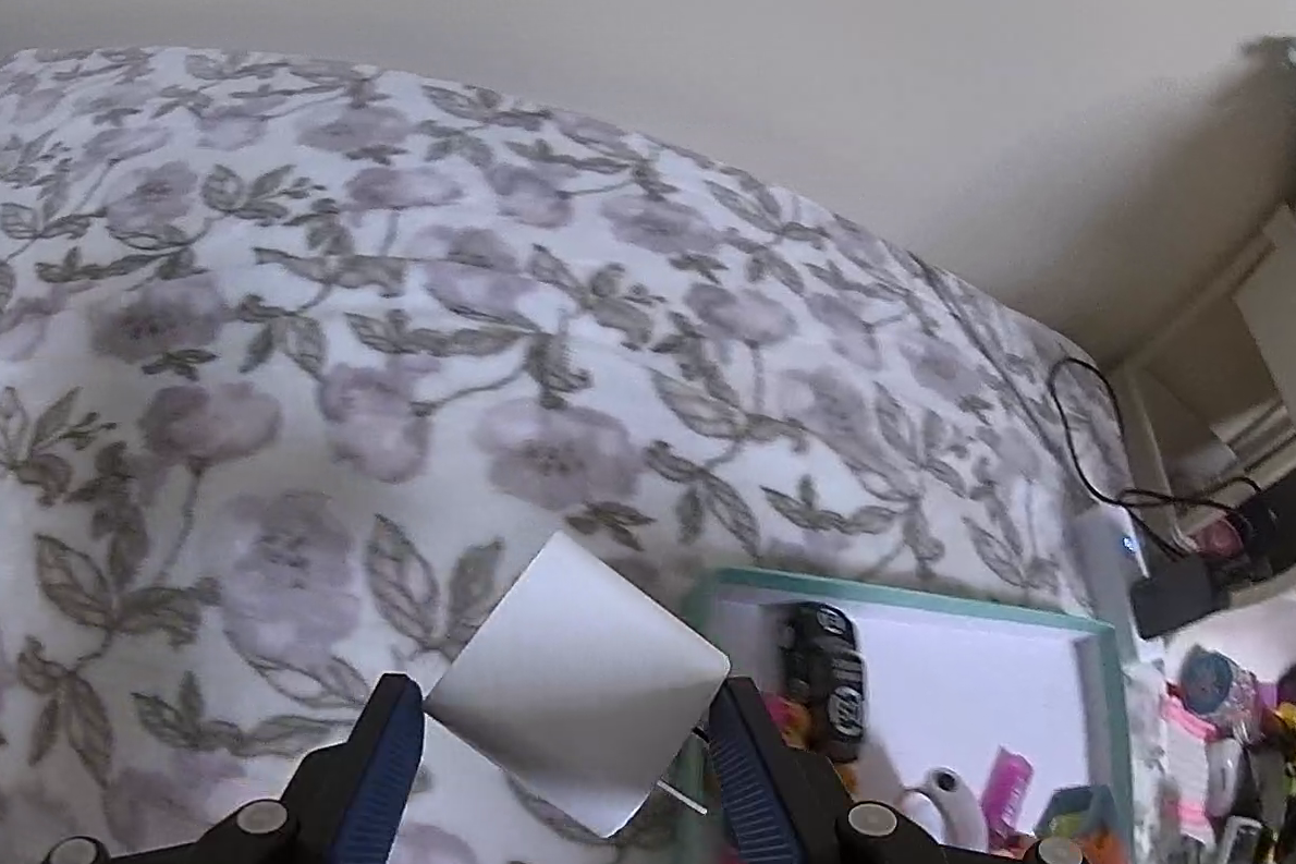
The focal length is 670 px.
Operator: width of the white block @ (585, 693)? Give it in m. Tell me briefly.
Robot: Probably around 0.041 m.
Operator: How far away from the viewer does the white block @ (585, 693) sit? Give it in m. Tell me briefly.
Robot: Close to 0.112 m.
